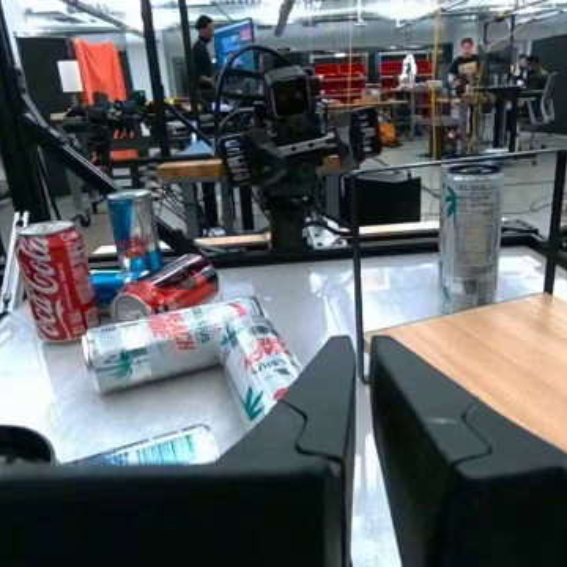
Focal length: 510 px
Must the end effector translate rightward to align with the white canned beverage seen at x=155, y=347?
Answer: No
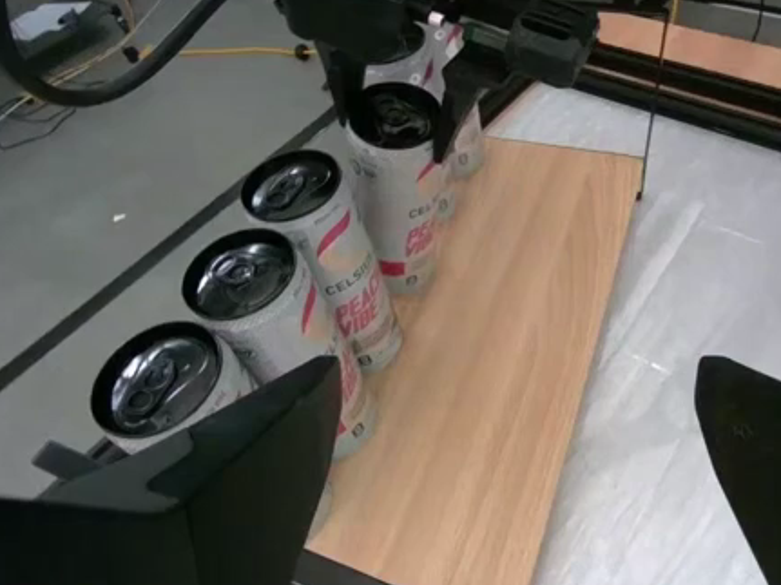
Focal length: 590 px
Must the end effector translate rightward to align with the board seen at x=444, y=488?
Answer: No
